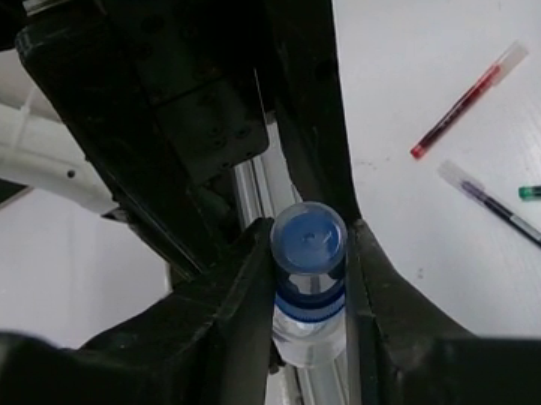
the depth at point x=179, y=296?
96 mm
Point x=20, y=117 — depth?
494 mm
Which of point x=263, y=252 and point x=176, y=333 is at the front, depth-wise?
point x=176, y=333
